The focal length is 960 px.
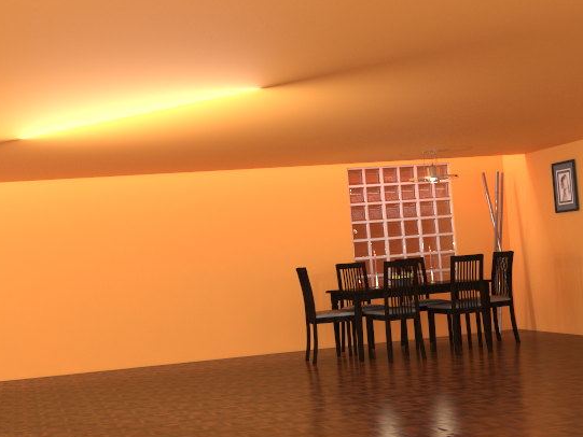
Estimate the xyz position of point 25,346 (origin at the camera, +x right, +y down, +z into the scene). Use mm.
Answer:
(-2364, 1134, 8365)

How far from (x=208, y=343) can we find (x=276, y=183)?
1.65m

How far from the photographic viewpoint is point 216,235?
29.2ft

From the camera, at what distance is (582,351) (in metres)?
7.39

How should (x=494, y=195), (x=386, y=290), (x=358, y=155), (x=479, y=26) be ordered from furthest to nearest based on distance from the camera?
1. (x=494, y=195)
2. (x=358, y=155)
3. (x=386, y=290)
4. (x=479, y=26)

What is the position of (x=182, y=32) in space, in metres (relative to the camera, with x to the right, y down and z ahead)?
(-0.39, -0.66, 3.42)

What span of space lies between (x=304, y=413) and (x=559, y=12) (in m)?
2.72

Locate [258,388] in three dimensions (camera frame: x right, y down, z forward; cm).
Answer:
(-23, 118, 661)

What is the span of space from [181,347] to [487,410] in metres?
4.22

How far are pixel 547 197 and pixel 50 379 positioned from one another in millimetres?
4822

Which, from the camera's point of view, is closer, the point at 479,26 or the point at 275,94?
the point at 479,26

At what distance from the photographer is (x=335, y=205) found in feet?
30.4

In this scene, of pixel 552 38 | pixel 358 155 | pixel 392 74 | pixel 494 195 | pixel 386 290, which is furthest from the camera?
pixel 494 195

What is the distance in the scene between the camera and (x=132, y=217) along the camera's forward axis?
870 cm

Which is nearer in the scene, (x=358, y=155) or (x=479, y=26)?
(x=479, y=26)

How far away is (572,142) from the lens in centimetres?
859

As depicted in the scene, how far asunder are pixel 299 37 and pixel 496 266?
17.8 ft

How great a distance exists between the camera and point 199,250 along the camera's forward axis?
8.86 m

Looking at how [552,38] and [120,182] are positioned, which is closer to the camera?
[552,38]

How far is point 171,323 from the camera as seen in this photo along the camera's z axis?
8.74 metres

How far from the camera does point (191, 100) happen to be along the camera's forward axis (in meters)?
4.82

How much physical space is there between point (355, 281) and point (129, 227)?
2114mm

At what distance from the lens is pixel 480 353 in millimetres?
7744
